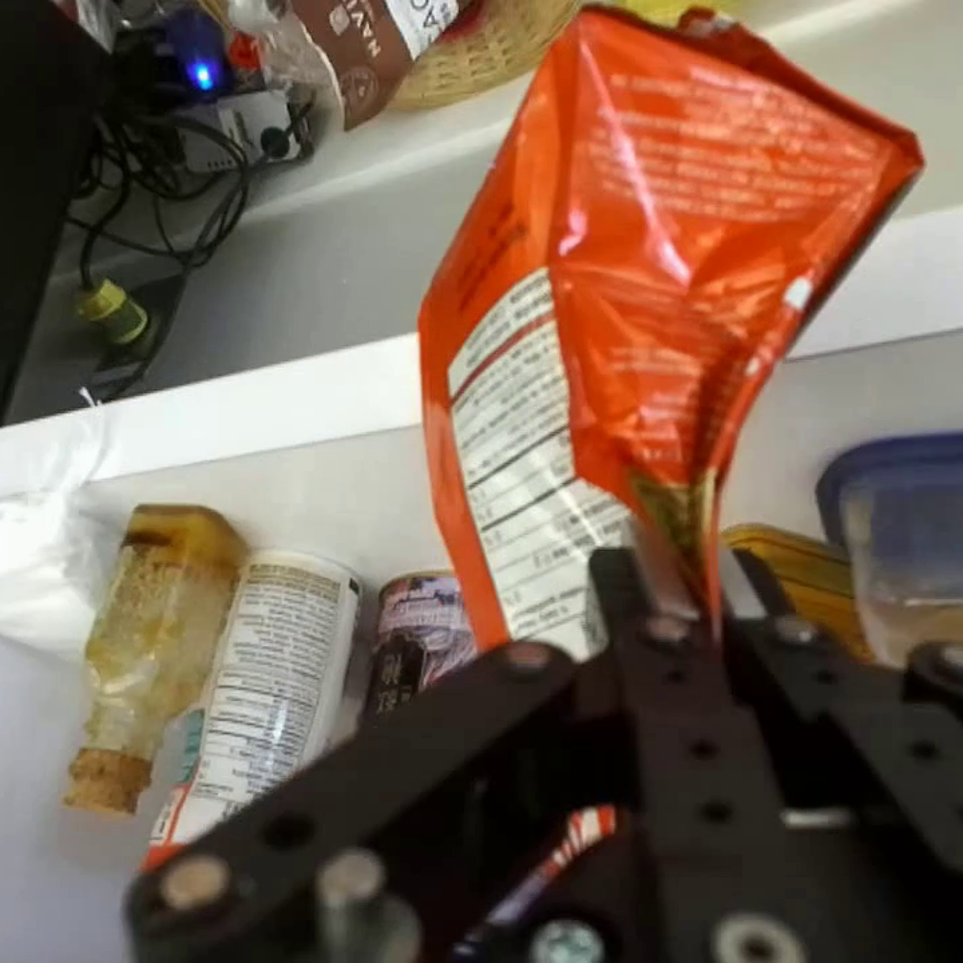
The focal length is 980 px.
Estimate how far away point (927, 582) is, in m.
0.268
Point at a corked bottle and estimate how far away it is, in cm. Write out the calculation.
Position in the image: (166, 627)
Endpoints: (97, 811), (199, 505)
Size in pixels = sqrt((199 - 97)^2 + (811 - 505)^2) = 323 px
Physical size ≈ 11.9 cm
Depth = focal length * physical size / size in pixels = 980 * 11.9 / 323 = 36.1 cm
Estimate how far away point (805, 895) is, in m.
0.076
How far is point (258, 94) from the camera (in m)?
0.791
